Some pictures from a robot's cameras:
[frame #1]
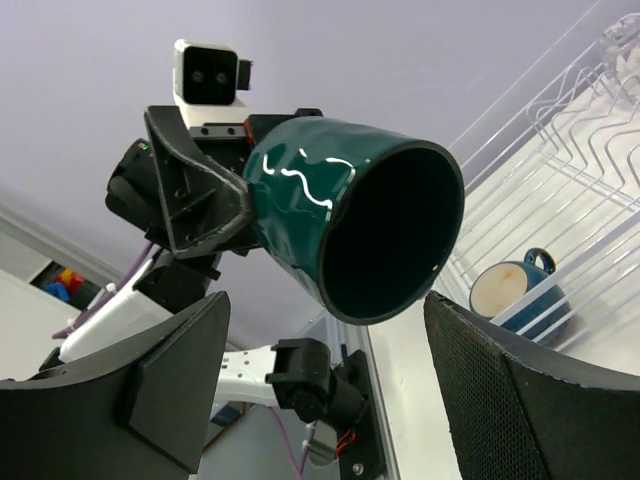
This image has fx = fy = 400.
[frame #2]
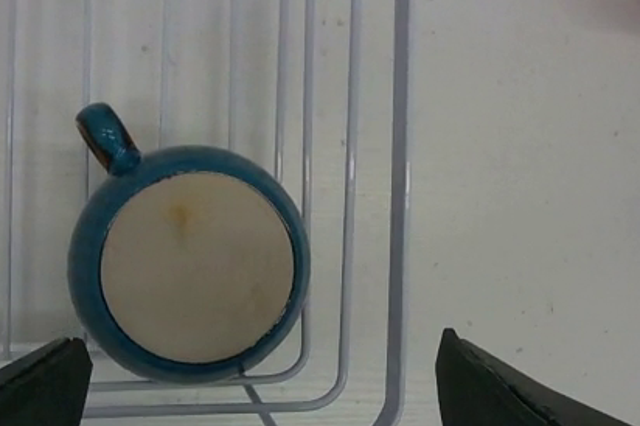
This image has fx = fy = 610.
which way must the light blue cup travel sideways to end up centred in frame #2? right
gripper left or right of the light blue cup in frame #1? left
